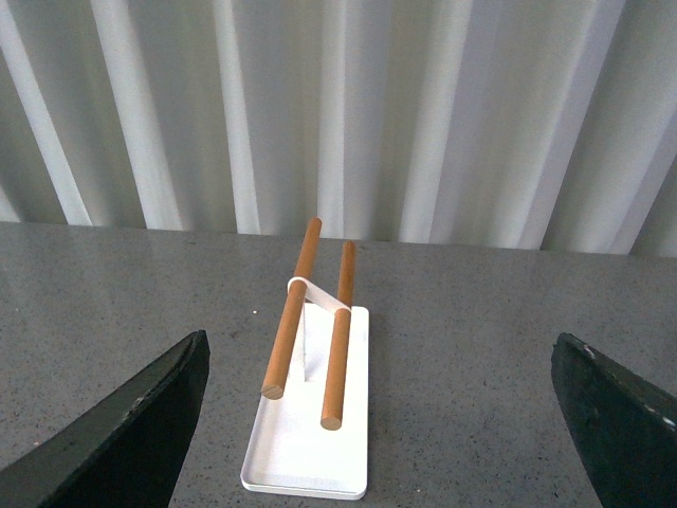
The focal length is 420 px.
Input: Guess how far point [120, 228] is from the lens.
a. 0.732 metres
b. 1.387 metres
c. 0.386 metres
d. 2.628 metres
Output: a
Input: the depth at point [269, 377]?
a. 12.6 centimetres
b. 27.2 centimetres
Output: b
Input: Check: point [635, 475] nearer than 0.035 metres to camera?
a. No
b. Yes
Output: a
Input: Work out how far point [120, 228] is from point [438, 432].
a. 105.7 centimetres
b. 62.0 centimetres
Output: b
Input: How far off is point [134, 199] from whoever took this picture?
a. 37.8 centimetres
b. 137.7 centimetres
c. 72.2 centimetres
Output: c
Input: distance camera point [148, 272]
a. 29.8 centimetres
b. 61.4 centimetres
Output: b
